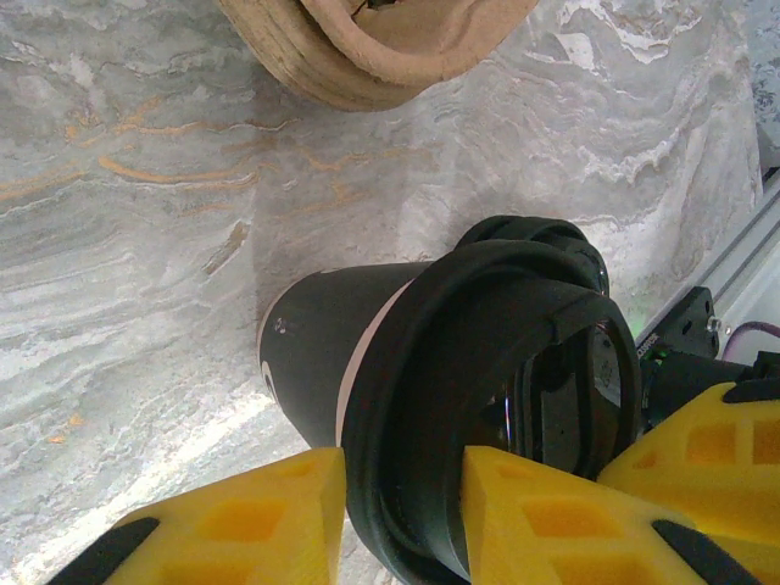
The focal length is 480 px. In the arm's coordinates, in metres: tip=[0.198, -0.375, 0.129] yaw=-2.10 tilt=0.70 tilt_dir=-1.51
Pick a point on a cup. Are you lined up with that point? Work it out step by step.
Cup: at (311, 352)
Spot straight below the gripper: (402, 473)
Gap right in the image ≈ 0.004 m
Gap up in the image ≈ 0.014 m
Image right, in the arm's axes = (cos(yaw), sin(yaw)) = (cos(-2.10), sin(-2.10)) = (-0.505, -0.863)
Image up, in the arm's axes = (-sin(yaw), cos(yaw)) = (0.863, -0.505)
Move = gap right × image right + gap up × image up = 0.004 × (-0.505, -0.863) + 0.014 × (0.863, -0.505) = (0.010, -0.011) m
Target = tip + move = (0.198, -0.375) + (0.010, -0.011) = (0.208, -0.386) m
Length of the move = √(0.010² + (-0.011)²) = 0.015 m
Lined up (within 0.02 m)? 0.015 < 0.02, so yes
